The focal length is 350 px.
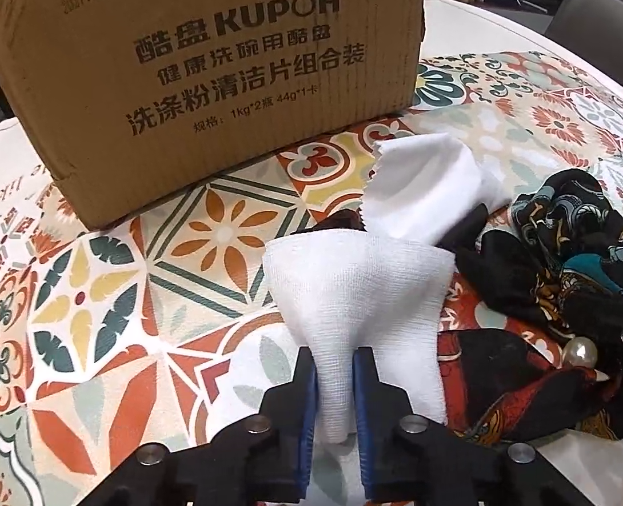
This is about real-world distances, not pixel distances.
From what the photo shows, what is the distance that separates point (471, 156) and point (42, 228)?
11.10 inches

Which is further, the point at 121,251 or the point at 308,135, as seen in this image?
the point at 308,135

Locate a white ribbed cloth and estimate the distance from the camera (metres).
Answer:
(367, 292), 0.119 metres

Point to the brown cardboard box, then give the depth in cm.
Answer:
(223,69), 15.2 cm

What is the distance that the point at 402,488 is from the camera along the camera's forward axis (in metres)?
0.06

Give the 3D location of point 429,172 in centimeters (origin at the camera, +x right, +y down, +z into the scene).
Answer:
(5.8, -4.0, 16.3)

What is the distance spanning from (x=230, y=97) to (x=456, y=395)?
0.562 feet

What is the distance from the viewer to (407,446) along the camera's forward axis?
2.68 inches

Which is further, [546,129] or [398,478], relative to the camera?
[546,129]

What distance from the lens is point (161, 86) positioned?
14.3 cm

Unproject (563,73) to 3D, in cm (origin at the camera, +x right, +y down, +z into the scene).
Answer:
(29.1, -21.8, 29.5)

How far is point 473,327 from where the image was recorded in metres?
0.13

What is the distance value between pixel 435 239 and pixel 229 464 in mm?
121

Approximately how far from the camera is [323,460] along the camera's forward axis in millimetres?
110

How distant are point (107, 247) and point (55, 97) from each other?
3.64 inches

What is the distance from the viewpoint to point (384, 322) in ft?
0.41

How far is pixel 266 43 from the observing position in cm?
15.1

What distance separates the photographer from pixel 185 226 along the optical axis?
7.20 inches

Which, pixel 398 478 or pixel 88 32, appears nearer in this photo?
pixel 398 478
